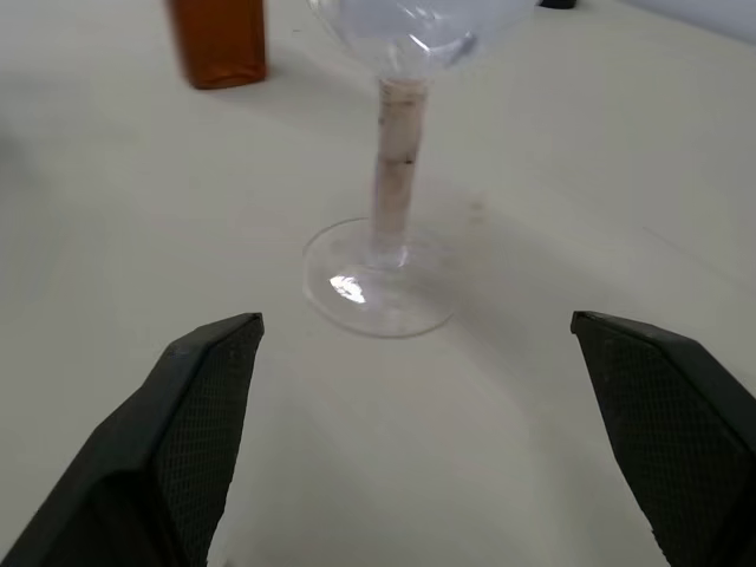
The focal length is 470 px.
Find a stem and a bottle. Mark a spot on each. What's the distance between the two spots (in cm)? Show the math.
Stem: pixel (403, 97), depth ≈ 13.0 cm
Bottle: pixel (219, 32), depth ≈ 28.5 cm
Difference in the image plane ≈ 14.6 cm
Depth difference = 28.5 - 13.0 = 15.5 cm
Distance = √(difference in the image plane² + depth difference²) = √(14.6² + 15.5²) = 21.3 cm
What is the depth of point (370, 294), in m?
0.190
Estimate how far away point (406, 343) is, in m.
0.174
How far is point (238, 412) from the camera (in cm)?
8.3
